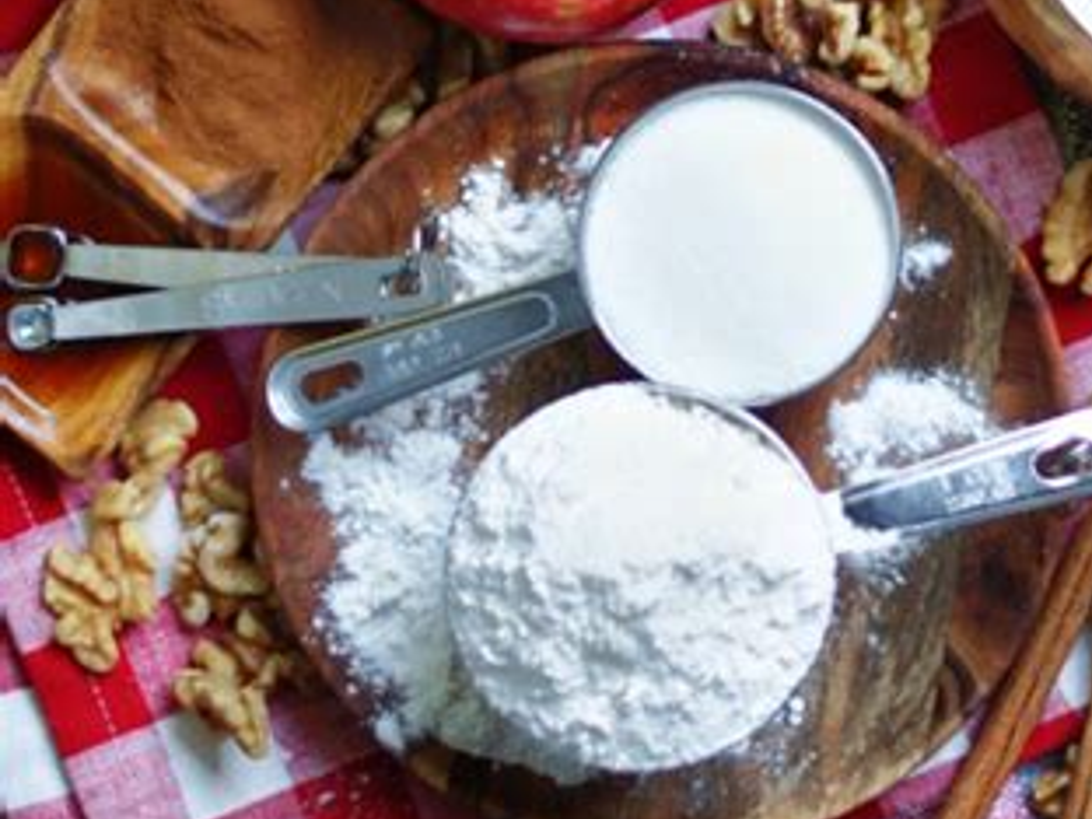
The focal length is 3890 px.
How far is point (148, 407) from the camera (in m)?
0.810
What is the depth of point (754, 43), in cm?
81.2
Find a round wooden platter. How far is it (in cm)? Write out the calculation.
Pixel: (876, 621)
Edges: (526, 68), (883, 789)
Span in pixels = √((883 − 526)² + (789 − 68)²) = 805 px
Physical span ≈ 16.6 cm
Depth = focal length × physical span / span in pixels = 3890 × 16.6 / 805 = 80.2 cm
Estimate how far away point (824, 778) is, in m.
0.801
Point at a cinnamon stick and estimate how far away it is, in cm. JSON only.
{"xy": [1023, 694], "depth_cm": 80.7}
